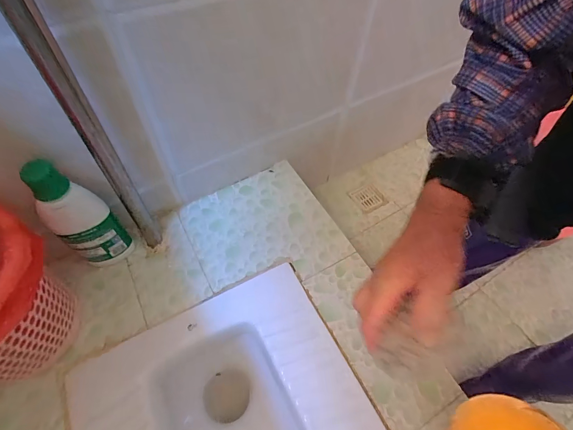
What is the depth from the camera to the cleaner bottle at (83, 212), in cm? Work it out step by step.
Opposite edges: (22, 166), (124, 256)
Actual span parallel to the image plane ≈ 22.6 cm
Apparent span = sqrt((124 - 22)^2 + (256 - 166)^2) = 136 px
Focal length ≈ 310 px
Distance from the camera = focal length * actual span / apparent span = 310 * 22.6 / 136 = 51.5 cm
